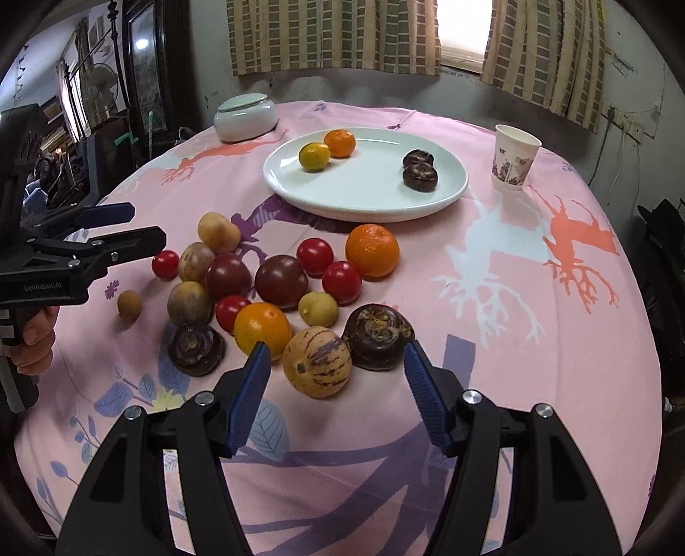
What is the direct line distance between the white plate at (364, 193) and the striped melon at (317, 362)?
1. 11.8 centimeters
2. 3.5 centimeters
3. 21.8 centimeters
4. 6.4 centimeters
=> 3.
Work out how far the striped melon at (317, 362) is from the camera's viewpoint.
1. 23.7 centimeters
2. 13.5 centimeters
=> 2.
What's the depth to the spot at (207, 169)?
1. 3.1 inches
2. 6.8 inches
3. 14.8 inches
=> 3.
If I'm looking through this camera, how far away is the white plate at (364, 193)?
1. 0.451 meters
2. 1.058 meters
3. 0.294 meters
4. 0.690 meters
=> 3.
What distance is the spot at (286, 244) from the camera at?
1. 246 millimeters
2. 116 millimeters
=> 1.
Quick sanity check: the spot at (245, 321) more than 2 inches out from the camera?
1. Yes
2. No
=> 1.
